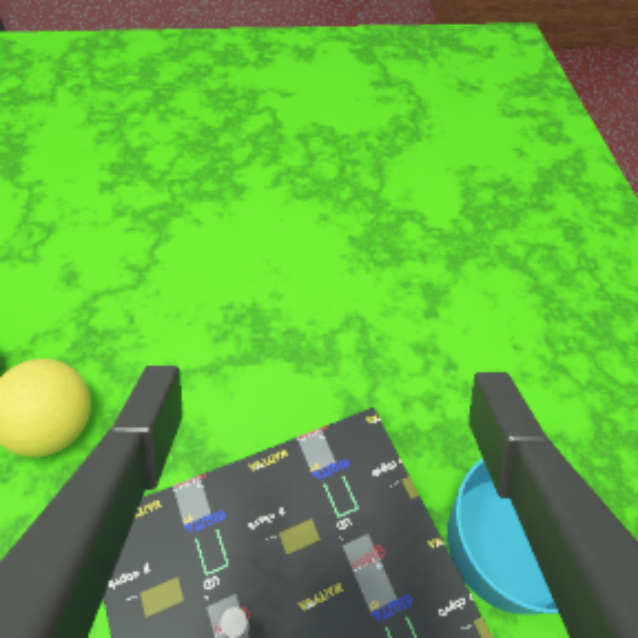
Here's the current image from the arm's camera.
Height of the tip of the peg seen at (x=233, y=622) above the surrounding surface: 2.9 cm
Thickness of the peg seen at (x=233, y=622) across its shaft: 1.4 cm
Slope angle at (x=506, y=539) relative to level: 0°
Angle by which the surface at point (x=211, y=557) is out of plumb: 90°
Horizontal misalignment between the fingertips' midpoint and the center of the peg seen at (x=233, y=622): 3.9 cm
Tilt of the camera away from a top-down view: 32°
